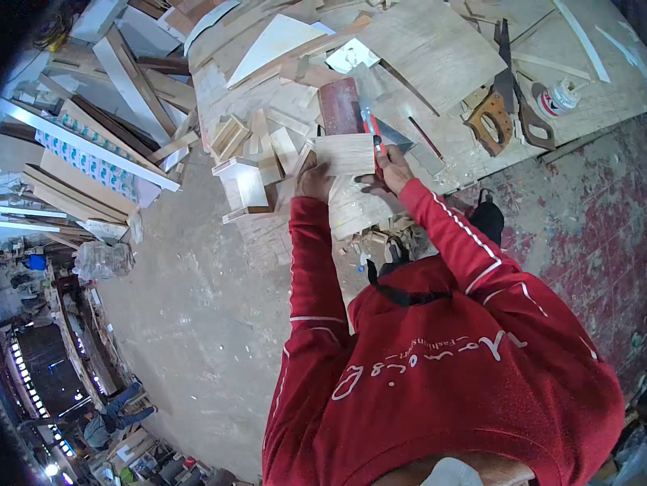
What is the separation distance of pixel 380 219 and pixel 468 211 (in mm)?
719

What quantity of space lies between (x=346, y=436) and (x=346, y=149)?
46.7 cm

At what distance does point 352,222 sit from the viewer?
60.4 centimetres

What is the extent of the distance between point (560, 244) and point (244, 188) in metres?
1.523

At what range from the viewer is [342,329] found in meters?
0.395

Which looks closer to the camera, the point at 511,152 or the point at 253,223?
the point at 511,152

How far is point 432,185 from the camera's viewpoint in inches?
20.76

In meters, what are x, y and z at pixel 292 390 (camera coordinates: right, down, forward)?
(-0.042, 0.177, 0.262)

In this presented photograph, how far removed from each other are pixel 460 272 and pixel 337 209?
1.151ft

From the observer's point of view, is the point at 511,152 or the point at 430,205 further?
the point at 511,152

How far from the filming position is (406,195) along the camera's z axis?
41.5 cm

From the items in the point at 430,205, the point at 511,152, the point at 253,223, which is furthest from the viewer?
the point at 253,223

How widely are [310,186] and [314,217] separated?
56 mm

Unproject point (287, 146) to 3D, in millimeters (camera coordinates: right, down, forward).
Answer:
(-94, -242, 593)

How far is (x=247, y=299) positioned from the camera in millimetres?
1550

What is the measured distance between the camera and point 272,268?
672 mm

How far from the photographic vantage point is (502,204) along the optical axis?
0.981m

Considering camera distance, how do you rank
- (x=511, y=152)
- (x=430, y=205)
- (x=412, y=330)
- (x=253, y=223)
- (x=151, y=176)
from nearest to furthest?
(x=412, y=330) → (x=430, y=205) → (x=511, y=152) → (x=253, y=223) → (x=151, y=176)

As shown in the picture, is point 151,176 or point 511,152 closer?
point 511,152

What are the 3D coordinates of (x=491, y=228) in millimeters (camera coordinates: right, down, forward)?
(756, -73, 945)

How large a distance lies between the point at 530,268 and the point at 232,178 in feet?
4.640

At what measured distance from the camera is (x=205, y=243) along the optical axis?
170.2cm

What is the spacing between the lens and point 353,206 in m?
0.594
